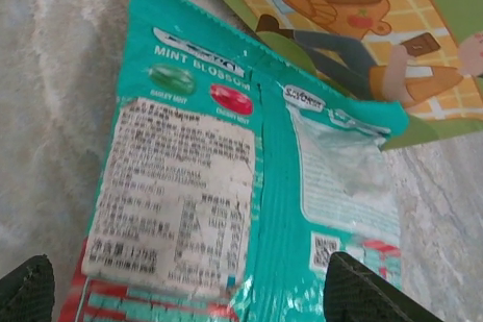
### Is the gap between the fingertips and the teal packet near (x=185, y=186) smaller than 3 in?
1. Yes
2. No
1

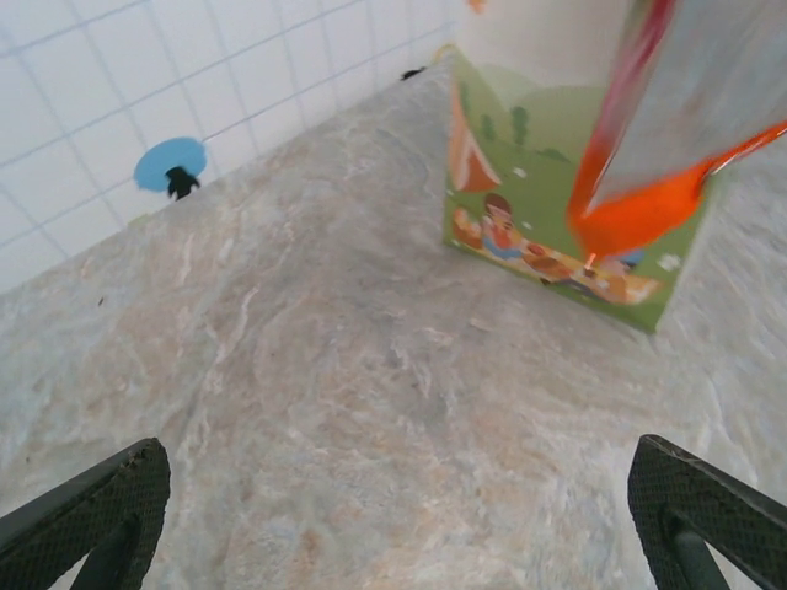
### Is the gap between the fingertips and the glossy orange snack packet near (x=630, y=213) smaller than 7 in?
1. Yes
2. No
2

